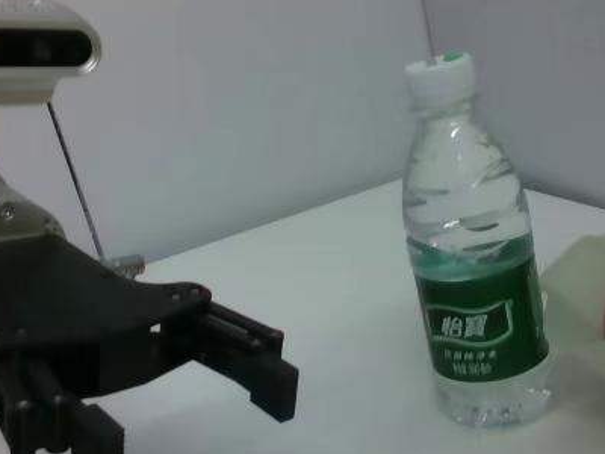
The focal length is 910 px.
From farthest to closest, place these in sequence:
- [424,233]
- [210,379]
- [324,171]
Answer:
[324,171]
[210,379]
[424,233]

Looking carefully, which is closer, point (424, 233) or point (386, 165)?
point (424, 233)

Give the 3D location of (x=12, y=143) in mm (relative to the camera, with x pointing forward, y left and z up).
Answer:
(790, 242, 70)

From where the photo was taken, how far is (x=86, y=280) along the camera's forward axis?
355 mm

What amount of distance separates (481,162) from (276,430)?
18.8 cm

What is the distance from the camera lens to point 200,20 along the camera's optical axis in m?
0.829

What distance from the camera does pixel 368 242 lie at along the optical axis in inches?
29.77

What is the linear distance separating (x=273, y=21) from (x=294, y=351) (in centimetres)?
38.3

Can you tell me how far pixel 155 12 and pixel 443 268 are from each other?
49.3 cm

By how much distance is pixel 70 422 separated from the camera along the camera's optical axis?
0.956 ft

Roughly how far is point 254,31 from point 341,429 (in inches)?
18.68

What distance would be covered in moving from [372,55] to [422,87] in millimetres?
518

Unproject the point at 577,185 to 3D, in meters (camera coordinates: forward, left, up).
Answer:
(0.742, -0.225, 0.034)

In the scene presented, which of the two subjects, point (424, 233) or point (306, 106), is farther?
point (306, 106)

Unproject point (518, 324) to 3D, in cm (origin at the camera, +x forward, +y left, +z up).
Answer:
(41.4, -9.9, -4.5)

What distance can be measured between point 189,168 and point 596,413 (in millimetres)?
509

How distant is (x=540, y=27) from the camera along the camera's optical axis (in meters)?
0.725

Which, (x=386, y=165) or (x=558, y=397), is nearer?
(x=558, y=397)

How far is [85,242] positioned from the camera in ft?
2.733

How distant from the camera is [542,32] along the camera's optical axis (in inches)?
28.53

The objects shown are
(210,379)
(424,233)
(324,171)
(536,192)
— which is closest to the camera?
(424,233)

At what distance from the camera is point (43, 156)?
0.802 m

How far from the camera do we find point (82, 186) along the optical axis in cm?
82.2
